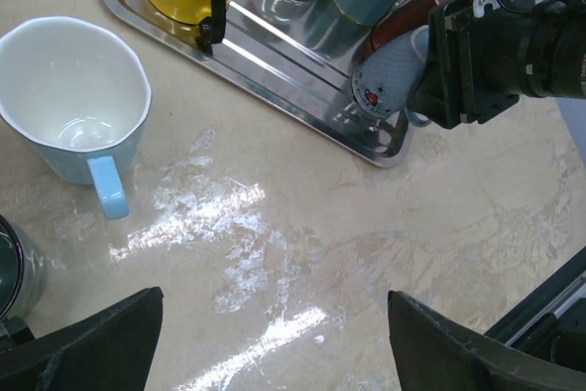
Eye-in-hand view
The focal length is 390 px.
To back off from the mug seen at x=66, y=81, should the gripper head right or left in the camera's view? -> right
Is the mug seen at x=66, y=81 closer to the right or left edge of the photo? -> left
